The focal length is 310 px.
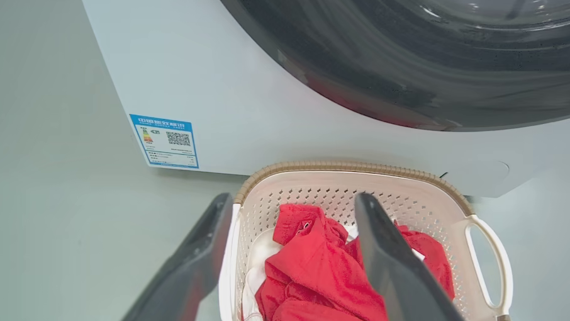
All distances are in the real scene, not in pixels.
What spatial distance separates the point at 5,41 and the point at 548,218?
39.68 inches

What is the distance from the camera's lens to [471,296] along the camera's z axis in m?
0.307

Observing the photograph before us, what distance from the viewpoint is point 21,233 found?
352 mm

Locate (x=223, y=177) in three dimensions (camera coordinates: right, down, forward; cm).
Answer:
(-9.1, 2.5, 45.8)

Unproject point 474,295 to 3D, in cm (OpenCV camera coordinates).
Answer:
(20.2, 14.3, 30.4)

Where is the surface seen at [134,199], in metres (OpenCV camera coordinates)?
(-0.201, 0.053, 0.410)

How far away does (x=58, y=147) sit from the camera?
16.69 inches

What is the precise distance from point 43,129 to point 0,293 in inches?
8.85

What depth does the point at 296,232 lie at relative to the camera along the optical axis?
374mm

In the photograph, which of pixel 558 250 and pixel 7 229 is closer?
pixel 7 229

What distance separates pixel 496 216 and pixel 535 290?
134mm

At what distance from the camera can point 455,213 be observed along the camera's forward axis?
348mm

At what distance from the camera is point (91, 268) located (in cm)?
35.0

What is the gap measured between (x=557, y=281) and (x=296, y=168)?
510 mm

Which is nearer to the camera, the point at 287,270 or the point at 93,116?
the point at 287,270

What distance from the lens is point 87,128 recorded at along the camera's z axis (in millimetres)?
451

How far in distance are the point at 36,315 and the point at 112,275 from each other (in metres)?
0.082

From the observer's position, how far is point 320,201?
38.5 cm

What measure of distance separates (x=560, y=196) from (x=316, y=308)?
0.618 m

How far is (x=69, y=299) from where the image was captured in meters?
0.326

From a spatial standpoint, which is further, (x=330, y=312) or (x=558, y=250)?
(x=558, y=250)
